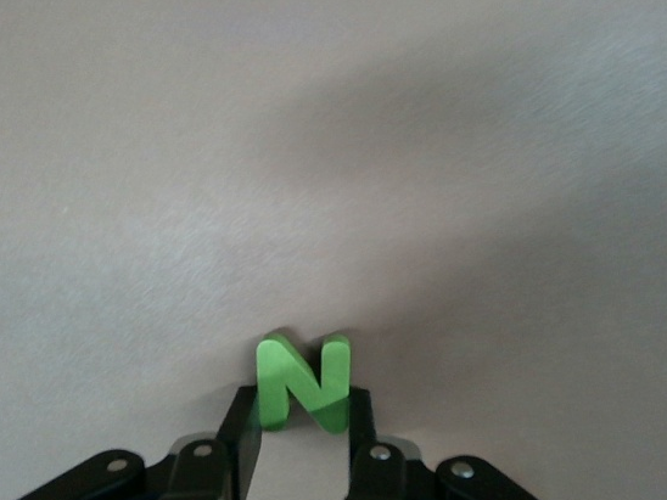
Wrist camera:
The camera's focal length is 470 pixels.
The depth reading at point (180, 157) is fifteen centimetres.
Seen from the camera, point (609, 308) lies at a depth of fifteen centimetres.
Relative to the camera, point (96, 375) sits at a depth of sixteen centimetres.
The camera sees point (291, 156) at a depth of fifteen centimetres.
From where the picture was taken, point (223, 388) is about sixteen centimetres away.
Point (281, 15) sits fifteen centimetres from the camera.
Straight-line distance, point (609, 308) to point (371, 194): nine centimetres.
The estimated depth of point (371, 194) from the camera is fifteen centimetres.
